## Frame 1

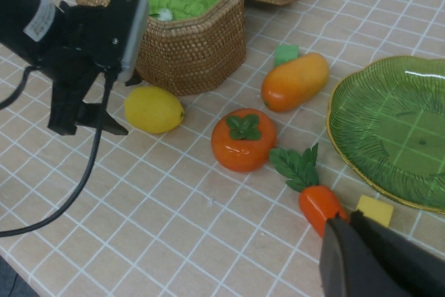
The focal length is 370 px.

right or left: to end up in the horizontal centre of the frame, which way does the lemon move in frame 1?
right

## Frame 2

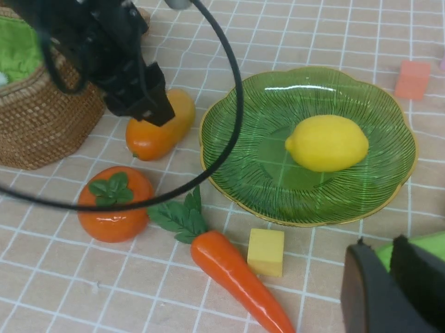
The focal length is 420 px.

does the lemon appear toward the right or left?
right

